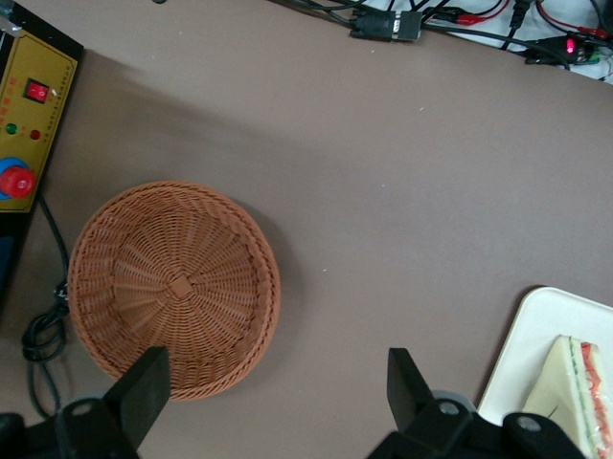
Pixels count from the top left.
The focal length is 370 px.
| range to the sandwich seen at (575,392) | 438 mm |
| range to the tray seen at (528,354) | 498 mm |
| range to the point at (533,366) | 498 mm |
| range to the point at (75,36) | 540 mm |
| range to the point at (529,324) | 495 mm |
